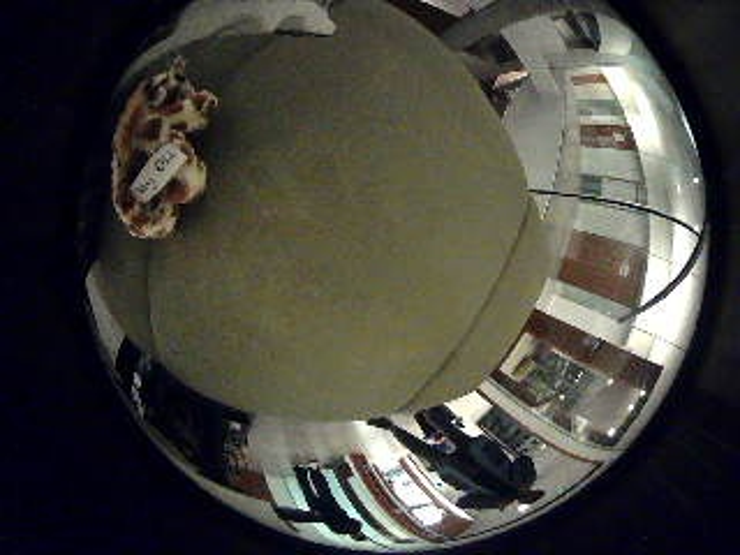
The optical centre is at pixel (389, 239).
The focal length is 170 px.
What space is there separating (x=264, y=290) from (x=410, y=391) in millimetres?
397

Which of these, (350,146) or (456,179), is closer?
(350,146)

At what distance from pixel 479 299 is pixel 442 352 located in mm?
143

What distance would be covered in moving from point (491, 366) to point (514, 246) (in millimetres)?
595

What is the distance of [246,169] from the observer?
0.394 feet

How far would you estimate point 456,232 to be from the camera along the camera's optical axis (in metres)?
0.257

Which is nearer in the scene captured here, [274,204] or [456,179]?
[274,204]

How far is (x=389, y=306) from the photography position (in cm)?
22.7

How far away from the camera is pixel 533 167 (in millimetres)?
2018

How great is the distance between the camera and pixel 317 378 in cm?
19.9

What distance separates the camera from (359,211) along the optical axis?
18.0cm

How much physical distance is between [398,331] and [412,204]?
0.191 metres

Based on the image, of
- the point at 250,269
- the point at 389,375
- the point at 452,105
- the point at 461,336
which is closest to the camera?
the point at 250,269

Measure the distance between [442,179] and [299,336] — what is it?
10.70 inches

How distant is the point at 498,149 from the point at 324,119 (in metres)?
0.300

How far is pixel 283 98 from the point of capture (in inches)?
4.62

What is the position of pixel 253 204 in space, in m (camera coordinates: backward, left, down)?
(-0.130, 0.126, -0.029)

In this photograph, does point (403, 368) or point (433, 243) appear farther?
point (403, 368)

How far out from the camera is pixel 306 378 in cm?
19.0

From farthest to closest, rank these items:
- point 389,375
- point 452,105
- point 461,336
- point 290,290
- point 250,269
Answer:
point 461,336 > point 389,375 > point 452,105 > point 290,290 > point 250,269

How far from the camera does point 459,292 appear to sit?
297mm

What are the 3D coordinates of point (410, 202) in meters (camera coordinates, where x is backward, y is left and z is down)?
(-0.207, -0.022, -0.042)

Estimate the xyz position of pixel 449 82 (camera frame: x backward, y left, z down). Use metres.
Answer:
(-0.195, -0.087, -0.231)
